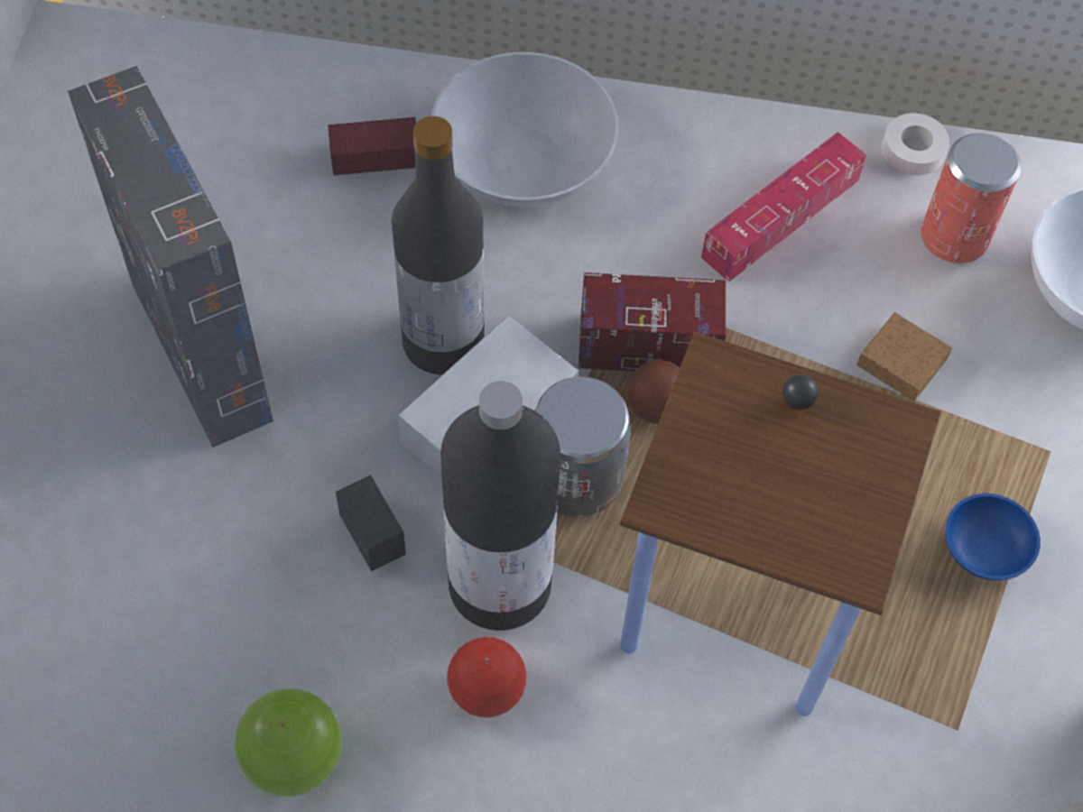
size winner the box located at [782, 207] or the can located at [970, 198]: The box
the box located at [782, 207] est. width: 0.05 metres
range to the box located at [782, 207]: 1.58 metres
object width the can located at [970, 198]: 0.06 metres
